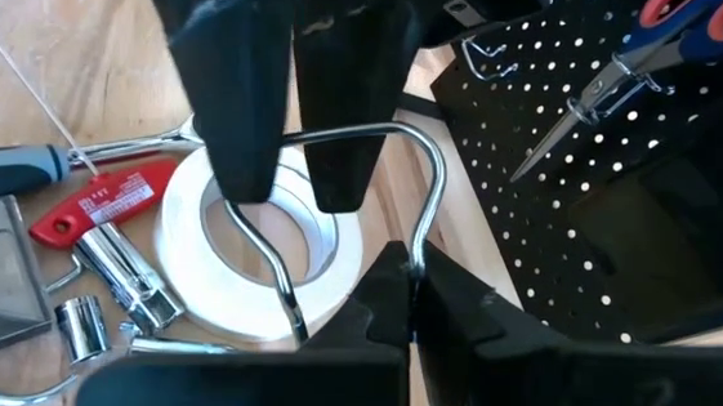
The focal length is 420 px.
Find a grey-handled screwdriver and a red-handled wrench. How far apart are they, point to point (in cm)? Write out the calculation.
Grey-handled screwdriver: pixel (12, 161), depth ~ 19.0 cm
Red-handled wrench: pixel (102, 201), depth ~ 20.7 cm
Difference across the image ~ 3.7 cm
Depth difference = 20.7 - 19.0 = 1.7 cm
Total distance = sqrt(difference across the image**2 + depth difference**2) = sqrt(3.7**2 + 1.7**2) = 4.1 cm
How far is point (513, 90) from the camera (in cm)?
36.4
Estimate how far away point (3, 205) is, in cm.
18.6
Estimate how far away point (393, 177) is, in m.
0.372
